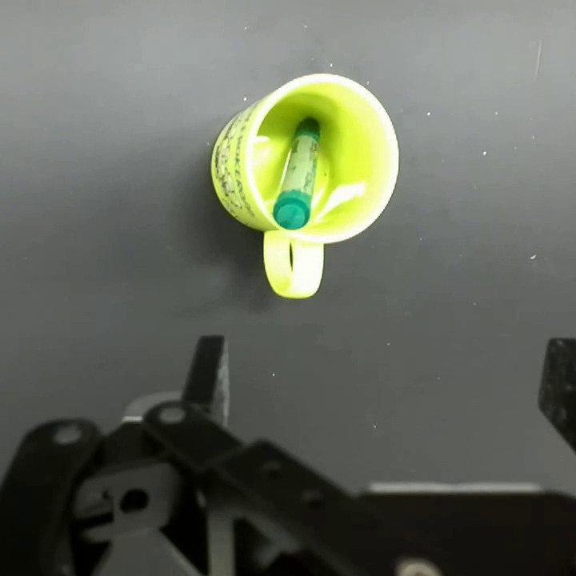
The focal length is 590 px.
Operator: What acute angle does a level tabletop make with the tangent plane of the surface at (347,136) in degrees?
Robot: 88 degrees.
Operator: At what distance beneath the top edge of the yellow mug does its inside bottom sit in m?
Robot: 0.09 metres.
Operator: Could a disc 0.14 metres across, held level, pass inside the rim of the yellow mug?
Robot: No.
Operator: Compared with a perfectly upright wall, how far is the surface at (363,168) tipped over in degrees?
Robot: 0 degrees.
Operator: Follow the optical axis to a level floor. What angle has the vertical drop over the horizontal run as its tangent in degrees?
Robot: 69 degrees.
